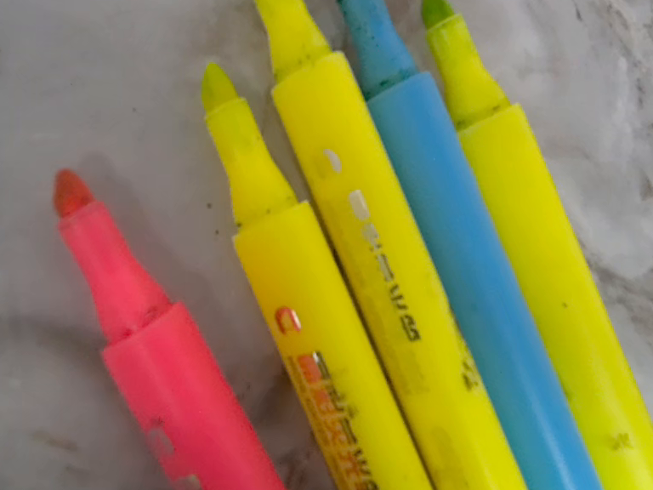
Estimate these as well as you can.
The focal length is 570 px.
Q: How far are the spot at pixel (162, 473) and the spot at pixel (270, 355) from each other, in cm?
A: About 2.7 cm.
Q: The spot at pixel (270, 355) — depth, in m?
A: About 0.107 m.
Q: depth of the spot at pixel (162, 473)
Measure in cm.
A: About 9.7 cm.
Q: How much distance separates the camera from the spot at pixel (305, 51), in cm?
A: About 10.0 cm.
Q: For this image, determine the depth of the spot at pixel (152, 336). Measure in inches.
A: About 3.3 in.
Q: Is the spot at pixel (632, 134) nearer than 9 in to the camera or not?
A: Yes.
